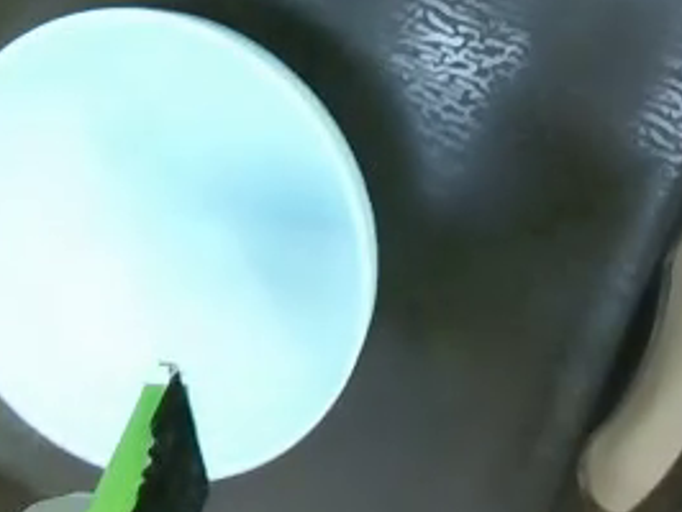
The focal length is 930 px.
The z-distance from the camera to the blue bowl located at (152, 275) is 0.215 m.
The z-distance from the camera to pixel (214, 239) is 0.208 m.
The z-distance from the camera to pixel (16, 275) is 0.223 m.
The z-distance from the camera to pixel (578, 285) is 0.243 m.
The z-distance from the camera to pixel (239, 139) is 0.199 m.
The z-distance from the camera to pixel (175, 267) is 0.213 m.
